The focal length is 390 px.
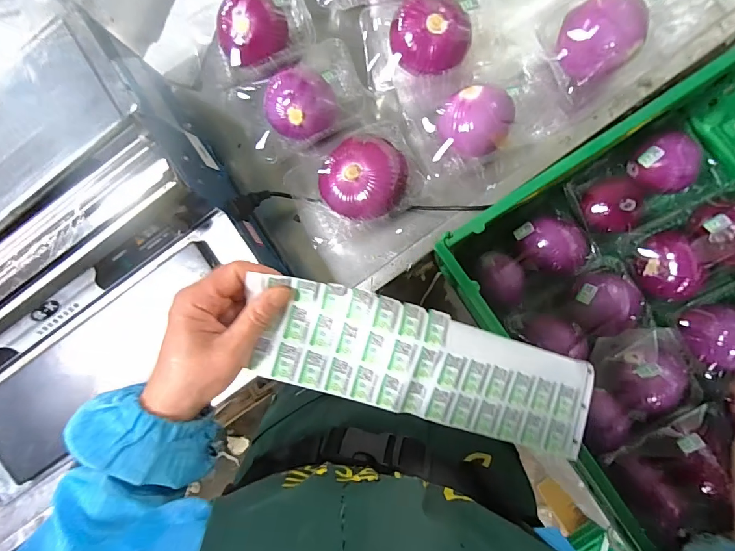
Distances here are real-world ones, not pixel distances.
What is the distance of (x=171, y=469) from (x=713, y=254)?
0.638 meters

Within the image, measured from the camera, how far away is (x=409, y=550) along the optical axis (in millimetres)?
193

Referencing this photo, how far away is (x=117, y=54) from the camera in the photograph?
47.9 cm

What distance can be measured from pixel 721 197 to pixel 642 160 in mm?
130

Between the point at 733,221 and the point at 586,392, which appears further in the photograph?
the point at 733,221

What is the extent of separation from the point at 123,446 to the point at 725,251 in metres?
0.667

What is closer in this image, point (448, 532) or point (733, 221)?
point (448, 532)

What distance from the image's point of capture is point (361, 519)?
8.22 inches

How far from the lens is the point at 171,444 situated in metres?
0.267

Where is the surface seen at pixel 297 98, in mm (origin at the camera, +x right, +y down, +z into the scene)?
(-89, -227, 502)

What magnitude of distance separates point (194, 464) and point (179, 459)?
1.6 centimetres

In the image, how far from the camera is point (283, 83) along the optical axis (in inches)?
19.83

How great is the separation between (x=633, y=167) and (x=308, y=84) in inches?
17.32

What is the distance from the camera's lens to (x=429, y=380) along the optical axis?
29.3 centimetres

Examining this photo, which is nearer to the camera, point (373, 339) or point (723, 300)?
point (373, 339)

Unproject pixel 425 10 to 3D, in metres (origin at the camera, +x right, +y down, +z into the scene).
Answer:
(0.070, -0.318, 0.469)

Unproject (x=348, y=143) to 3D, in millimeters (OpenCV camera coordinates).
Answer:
(-24, -168, 499)

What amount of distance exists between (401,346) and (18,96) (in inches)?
21.11

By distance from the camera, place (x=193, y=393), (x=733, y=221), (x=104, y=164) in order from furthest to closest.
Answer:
(x=733, y=221) > (x=104, y=164) > (x=193, y=393)

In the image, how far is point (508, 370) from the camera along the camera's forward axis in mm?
301

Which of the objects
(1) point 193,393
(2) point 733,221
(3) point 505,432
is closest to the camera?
(1) point 193,393

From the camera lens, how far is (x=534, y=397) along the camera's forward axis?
1.009ft

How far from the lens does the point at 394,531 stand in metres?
0.206
